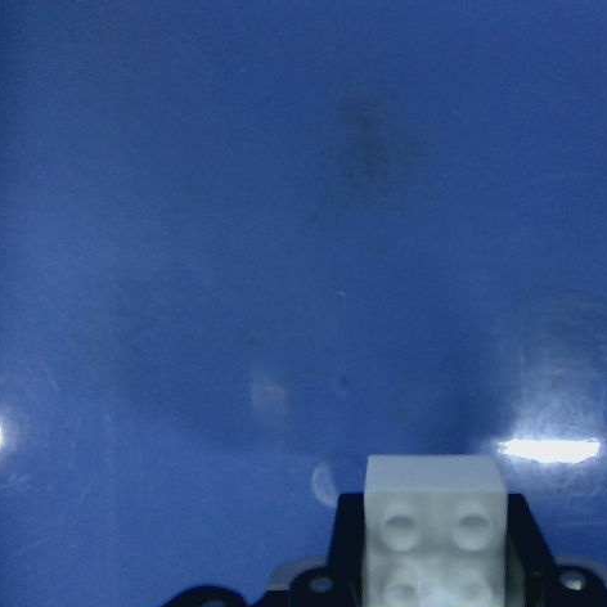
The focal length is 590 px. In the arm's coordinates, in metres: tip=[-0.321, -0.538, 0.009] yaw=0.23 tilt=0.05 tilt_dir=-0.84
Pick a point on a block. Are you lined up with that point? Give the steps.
Block: at (434, 508)
Spot straight below the gripper: (436, 524)
Gap right in the picture ≈ -0.003 m
Gap up in the picture ≈ 0.017 m
Picture right, in the arm's axes = (cos(yaw), sin(yaw)) = (cos(0.23), sin(0.23)) = (0.974, 0.228)
Picture up, in the arm's axes = (-sin(yaw), cos(yaw)) = (-0.228, 0.974)
Move = gap right × picture right + gap up × picture up = -0.003 × (0.974, 0.228) + 0.017 × (-0.228, 0.974) = (-0.007, 0.016) m
Goal = tip + move = (-0.321, -0.538) + (-0.007, 0.016) = (-0.328, -0.522) m
Length of the move = √((-0.007)² + 0.016²) = 0.017 m
Lined up (within 0.02 m)? 0.017 < 0.02, so yes
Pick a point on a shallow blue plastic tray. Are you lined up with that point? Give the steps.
Shallow blue plastic tray: at (297, 238)
Spot straight below the gripper: (436, 524)
Gap right in the picture ≈ -0.036 m
Gap up in the picture ≈ 0.076 m
Picture right, in the arm's axes = (cos(yaw), sin(yaw)) = (cos(0.23), sin(0.23)) = (0.974, 0.228)
Picture up, in the arm's axes = (-sin(yaw), cos(yaw)) = (-0.228, 0.974)
Move = gap right × picture right + gap up × picture up = -0.036 × (0.974, 0.228) + 0.076 × (-0.228, 0.974) = (-0.052, 0.066) m
Goal = tip + move = (-0.321, -0.538) + (-0.052, 0.066) = (-0.373, -0.472) m
Length of the move = √((-0.052)² + 0.066²) = 0.084 m
Lined up (within 0.02 m)? 0.084 ≥ 0.02, so no
